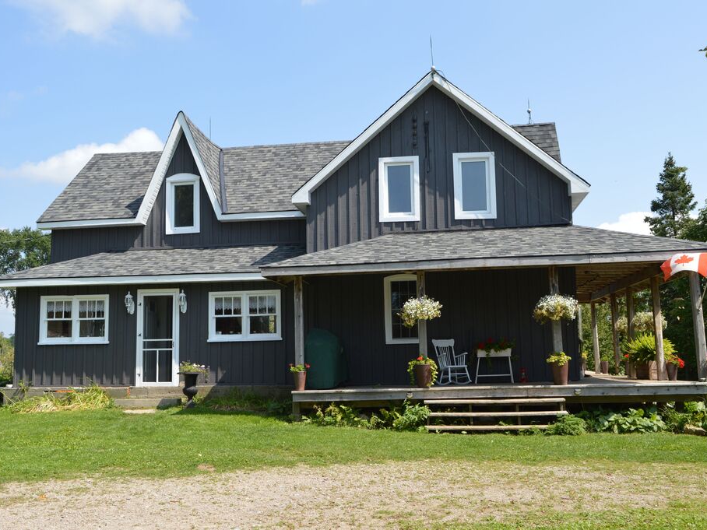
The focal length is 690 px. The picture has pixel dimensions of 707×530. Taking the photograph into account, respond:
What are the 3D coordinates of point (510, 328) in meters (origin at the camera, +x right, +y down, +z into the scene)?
(3.34, 1.34, 14.62)

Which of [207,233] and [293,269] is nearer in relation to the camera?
[293,269]

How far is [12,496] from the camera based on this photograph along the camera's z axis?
7.82 metres

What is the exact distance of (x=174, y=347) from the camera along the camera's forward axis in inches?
643

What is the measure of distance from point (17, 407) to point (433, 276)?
9819 mm

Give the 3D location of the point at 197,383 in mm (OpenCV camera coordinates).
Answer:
(-3581, 2714, 15770)

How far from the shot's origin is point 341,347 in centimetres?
1451

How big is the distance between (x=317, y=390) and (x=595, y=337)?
1055cm

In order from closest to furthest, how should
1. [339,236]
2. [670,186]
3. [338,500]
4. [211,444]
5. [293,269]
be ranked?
[338,500], [211,444], [293,269], [339,236], [670,186]

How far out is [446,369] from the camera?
14.2 m

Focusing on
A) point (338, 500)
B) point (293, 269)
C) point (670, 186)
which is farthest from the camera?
point (670, 186)

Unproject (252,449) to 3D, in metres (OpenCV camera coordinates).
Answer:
(-1.53, 2.81, 10.46)

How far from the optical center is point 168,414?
1410cm

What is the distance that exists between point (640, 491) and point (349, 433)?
17.6ft

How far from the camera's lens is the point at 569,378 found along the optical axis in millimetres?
13847

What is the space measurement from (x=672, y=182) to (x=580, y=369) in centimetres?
3001

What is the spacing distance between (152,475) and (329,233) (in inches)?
315

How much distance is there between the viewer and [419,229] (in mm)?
15545

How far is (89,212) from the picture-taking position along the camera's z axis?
18.5m

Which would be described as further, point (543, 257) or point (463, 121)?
point (463, 121)

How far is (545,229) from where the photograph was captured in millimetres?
14714

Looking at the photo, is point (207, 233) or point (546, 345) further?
point (207, 233)

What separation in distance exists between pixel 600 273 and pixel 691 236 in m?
9.27
